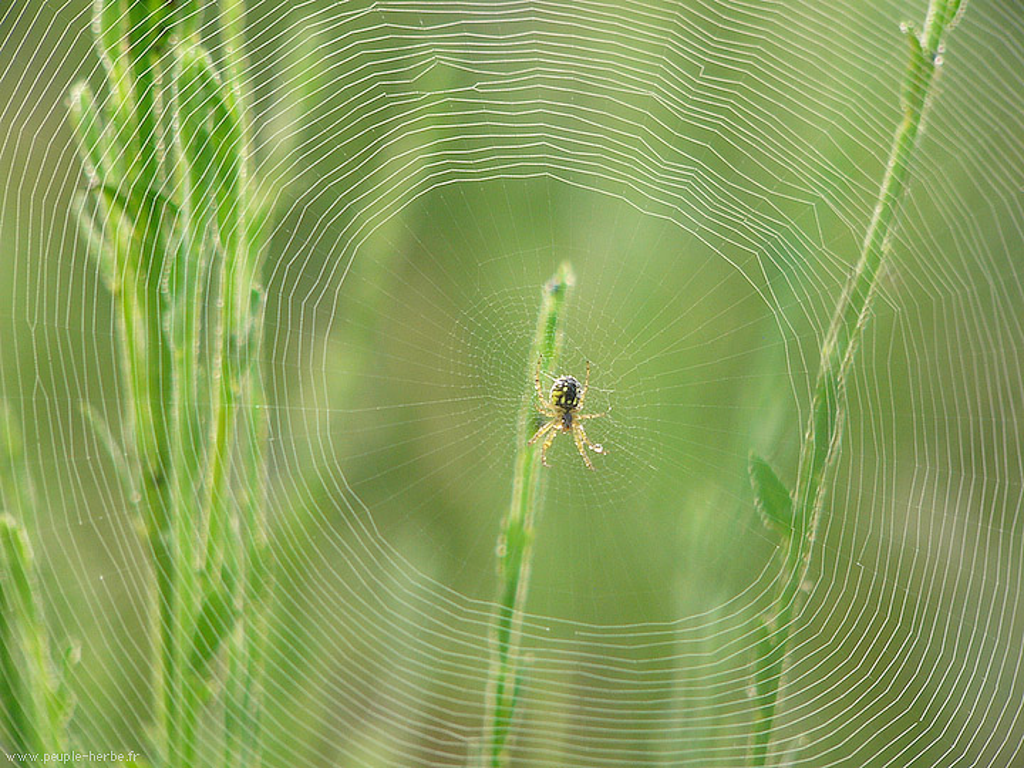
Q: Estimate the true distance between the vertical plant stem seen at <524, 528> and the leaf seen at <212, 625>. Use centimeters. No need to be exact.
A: Roughly 3 centimeters in a straight line.
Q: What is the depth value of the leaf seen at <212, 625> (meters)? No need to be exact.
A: Roughly 0.12 meters.
